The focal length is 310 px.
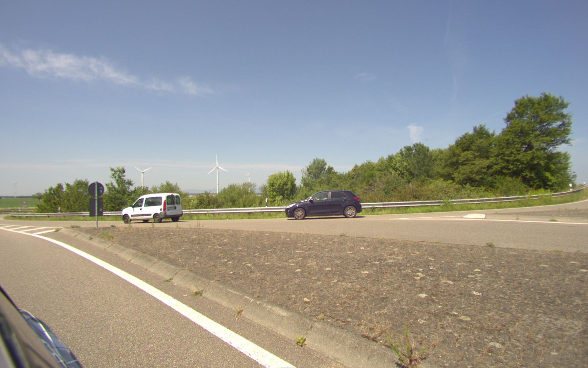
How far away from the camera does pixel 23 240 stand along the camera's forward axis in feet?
34.6

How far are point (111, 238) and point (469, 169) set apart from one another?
32.7 m

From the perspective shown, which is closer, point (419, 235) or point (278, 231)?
point (419, 235)

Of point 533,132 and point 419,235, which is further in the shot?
point 533,132

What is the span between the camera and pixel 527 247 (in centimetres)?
635

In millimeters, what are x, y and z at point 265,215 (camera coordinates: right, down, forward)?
(-1599, 2103, 20181)

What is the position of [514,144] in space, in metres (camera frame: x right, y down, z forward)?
(21.37, -3.49, 28.96)

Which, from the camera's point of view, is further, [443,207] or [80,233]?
[443,207]

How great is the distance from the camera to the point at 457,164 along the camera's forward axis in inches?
1424

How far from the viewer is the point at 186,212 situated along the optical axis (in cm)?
1848

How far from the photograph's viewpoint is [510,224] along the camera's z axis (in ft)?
31.5

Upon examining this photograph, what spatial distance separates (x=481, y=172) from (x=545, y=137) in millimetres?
5728

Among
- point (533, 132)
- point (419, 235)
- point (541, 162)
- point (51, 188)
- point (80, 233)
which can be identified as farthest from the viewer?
point (51, 188)

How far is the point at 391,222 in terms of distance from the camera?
38.4ft

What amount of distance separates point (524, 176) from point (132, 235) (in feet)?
112

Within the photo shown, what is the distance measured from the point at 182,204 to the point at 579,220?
18.0m

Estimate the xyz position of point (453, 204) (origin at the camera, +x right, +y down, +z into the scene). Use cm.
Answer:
(1003, 127, 1867)

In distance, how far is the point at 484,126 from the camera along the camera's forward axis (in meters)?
32.9

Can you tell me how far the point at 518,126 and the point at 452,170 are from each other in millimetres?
7219

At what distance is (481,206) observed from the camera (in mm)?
18825

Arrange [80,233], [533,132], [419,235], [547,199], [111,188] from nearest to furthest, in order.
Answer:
[419,235] < [80,233] < [547,199] < [533,132] < [111,188]

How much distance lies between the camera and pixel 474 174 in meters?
31.7

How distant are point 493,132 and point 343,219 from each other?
28586 millimetres
